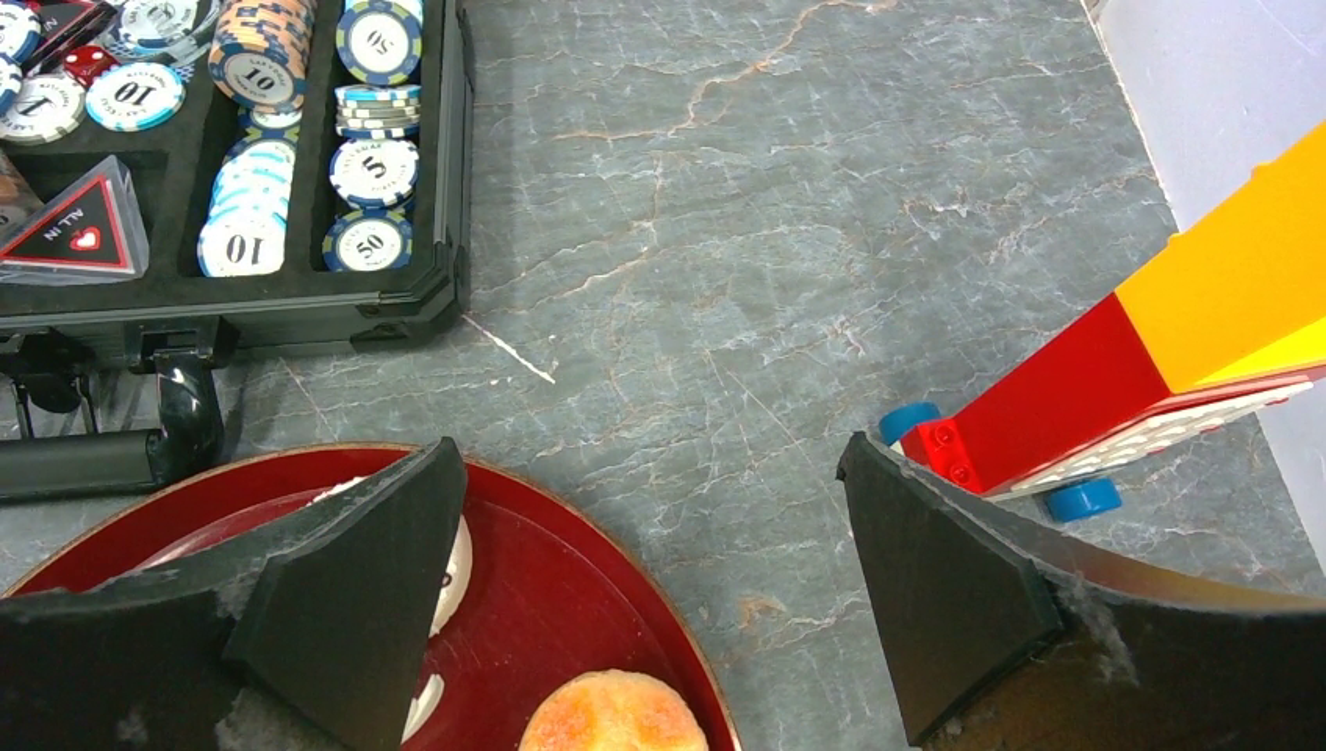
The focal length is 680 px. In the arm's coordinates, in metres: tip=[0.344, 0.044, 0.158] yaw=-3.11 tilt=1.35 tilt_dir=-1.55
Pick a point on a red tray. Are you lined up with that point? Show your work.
Red tray: pixel (563, 614)
Going straight down, the gripper lands at: (638, 561)
Offset right in the image ≈ -0.029 m
Offset up in the image ≈ -0.017 m
Image right, in the arm's axes = (cos(yaw), sin(yaw)) = (cos(-3.11), sin(-3.11)) = (-1.000, -0.032)
Image up, in the arm's axes = (-sin(yaw), cos(yaw)) = (0.032, -1.000)
Move = offset right × image right + offset up × image up = -0.029 × (-1.000, -0.032) + (-0.017) × (0.032, -1.000) = (0.028, 0.018) m
Target = tip + move = (0.344, 0.044) + (0.028, 0.018) = (0.372, 0.062) m
Distance to move = √(0.028² + 0.018²) = 0.033 m
Lined up (within 0.02 m)? 0.033 ≥ 0.02, so no
